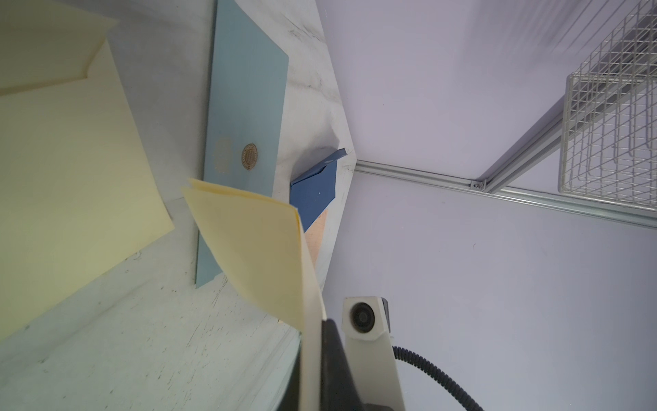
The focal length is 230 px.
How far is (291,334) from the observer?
0.491 metres

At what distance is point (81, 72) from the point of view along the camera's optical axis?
0.109 metres

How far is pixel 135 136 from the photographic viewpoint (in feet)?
0.445

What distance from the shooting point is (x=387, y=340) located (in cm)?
18.5

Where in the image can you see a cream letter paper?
[256,241]

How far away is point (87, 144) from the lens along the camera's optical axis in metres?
0.116

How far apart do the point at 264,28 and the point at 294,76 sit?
0.073 meters

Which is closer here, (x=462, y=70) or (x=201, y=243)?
(x=201, y=243)

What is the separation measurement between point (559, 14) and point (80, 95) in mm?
439

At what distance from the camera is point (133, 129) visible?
135 millimetres

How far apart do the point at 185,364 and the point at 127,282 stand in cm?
11.4

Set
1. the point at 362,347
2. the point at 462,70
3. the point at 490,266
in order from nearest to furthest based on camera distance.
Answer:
the point at 362,347
the point at 462,70
the point at 490,266

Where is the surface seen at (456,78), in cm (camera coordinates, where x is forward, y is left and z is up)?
(37.5, -21.8, 19.0)

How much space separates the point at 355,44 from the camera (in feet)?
1.197

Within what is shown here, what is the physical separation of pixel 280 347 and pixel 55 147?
44.1 centimetres

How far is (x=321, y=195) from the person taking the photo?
474 millimetres

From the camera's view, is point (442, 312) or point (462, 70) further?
point (442, 312)

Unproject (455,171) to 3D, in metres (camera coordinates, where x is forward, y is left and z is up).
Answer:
(0.666, -0.383, 0.085)
